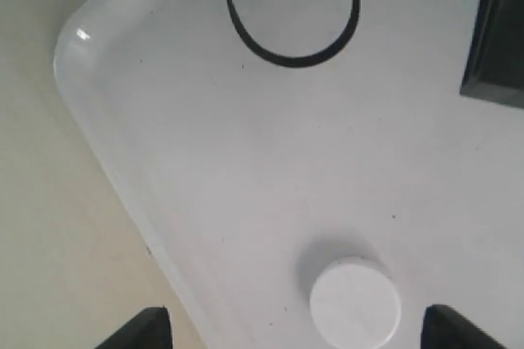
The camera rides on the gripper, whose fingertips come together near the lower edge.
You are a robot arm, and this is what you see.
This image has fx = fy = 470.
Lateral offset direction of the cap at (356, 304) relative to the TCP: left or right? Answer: Right.
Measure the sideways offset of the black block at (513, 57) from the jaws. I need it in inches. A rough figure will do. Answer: Right 2 in.
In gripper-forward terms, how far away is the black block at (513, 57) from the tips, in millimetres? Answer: 13 mm.
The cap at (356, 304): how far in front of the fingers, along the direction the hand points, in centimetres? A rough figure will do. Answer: 9 cm.
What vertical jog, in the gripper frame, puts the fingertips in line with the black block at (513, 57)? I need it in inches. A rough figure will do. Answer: Up 3 in.
